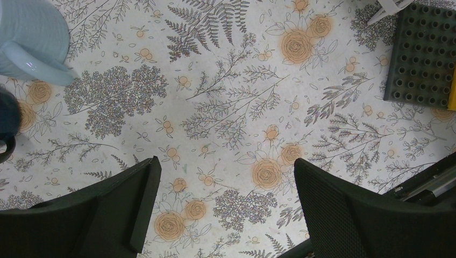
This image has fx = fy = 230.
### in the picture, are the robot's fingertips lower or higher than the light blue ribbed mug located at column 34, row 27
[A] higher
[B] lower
[B] lower

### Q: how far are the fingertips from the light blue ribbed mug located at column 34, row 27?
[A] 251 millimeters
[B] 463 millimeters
[A] 251 millimeters

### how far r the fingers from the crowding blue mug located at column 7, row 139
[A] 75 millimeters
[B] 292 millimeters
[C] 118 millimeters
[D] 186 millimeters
[B] 292 millimeters

